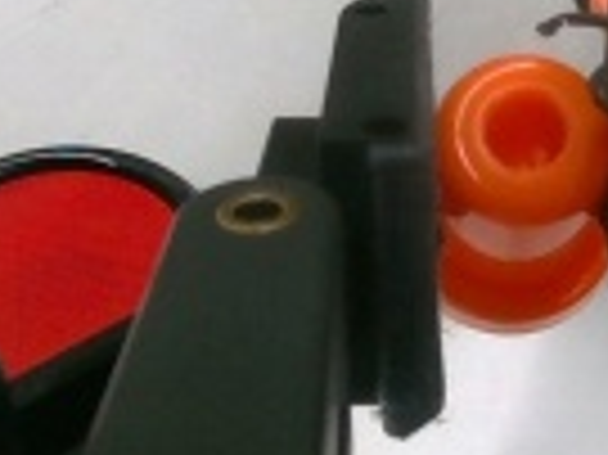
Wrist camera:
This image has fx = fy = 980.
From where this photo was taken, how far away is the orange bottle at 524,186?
Roughly 97mm
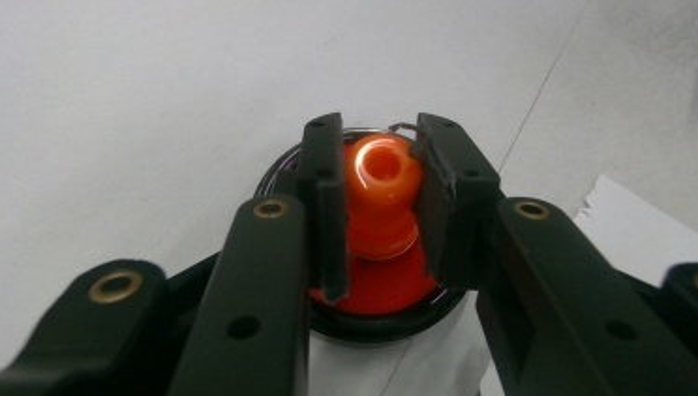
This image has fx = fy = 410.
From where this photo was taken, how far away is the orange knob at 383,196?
Roughly 97mm
